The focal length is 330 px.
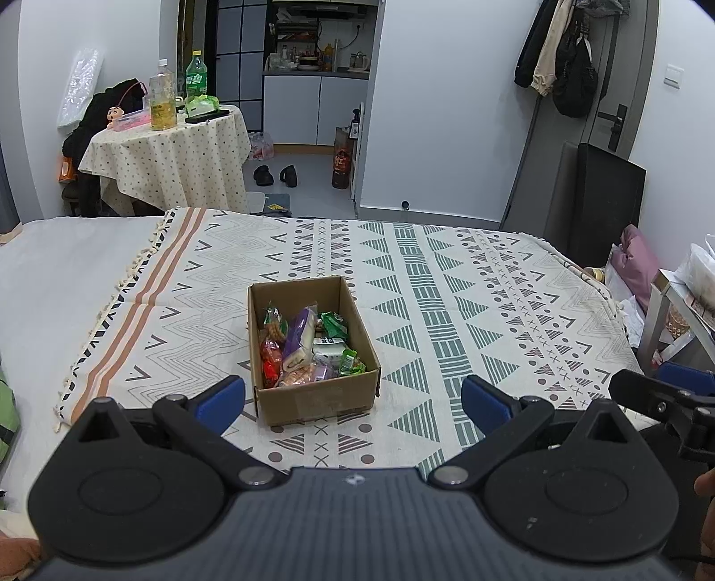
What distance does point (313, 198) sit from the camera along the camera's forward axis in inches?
81.10

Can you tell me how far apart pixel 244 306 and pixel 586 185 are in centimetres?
99.2

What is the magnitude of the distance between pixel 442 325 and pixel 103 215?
1477mm

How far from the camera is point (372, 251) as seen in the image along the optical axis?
0.802 metres

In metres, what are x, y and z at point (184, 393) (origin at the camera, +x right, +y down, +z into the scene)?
(-0.252, 0.141, 0.437)

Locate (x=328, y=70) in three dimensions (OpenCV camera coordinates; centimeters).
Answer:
(-23.5, -210.7, 255.6)

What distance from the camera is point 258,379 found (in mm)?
410

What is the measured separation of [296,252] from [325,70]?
262.2 cm

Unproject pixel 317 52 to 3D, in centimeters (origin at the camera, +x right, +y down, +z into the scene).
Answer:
(-33.3, -229.1, 247.9)

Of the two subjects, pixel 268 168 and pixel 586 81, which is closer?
pixel 586 81

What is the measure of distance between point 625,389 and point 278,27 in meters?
3.459

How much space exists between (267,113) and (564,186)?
8.148 feet

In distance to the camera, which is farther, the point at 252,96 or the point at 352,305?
the point at 252,96

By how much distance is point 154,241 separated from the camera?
749 mm

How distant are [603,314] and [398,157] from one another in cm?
136.6

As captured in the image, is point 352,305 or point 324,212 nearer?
point 352,305

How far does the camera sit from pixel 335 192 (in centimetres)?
214.4

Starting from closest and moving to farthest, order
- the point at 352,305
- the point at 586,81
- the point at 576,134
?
the point at 352,305 < the point at 586,81 < the point at 576,134

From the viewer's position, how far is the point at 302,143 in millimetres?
2703

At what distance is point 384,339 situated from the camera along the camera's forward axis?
57.4 centimetres

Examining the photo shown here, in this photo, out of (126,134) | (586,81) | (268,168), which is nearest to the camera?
(126,134)

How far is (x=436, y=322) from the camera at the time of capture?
62.1cm

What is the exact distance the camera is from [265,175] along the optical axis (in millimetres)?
2122
